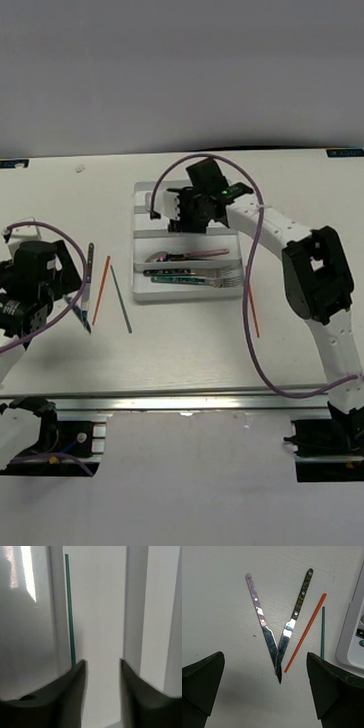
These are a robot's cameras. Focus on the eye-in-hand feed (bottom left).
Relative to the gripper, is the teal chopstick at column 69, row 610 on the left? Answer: yes
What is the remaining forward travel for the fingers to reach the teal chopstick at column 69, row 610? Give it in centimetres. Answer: 5.2 centimetres
